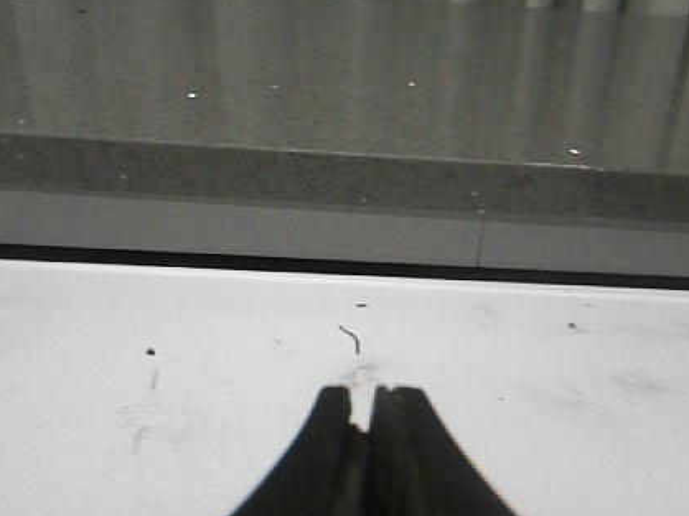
Q: please estimate depth for point <607, 515>
Use cm. Roughly is fine.
A: About 39 cm
Q: please estimate depth for point <323, 503>
Use cm. Roughly is fine.
A: About 8 cm
Q: please estimate depth for point <414, 373>
Use cm. Roughly is fine.
A: About 49 cm
Q: please estimate depth for point <139, 259>
Use cm. Roughly is fine.
A: About 61 cm
Q: please estimate depth for point <91, 152>
Use cm. Roughly is fine.
A: About 56 cm
Q: please estimate depth for point <198, 473>
Use cm. Roughly is fine.
A: About 41 cm
Q: Give the depth of point <63, 431> relative to the camera. Use cm. Roughly is fine.
A: About 43 cm
Q: need distance point <91, 152> to point <414, 373>
Use cm. Roughly is fine.
A: About 27 cm
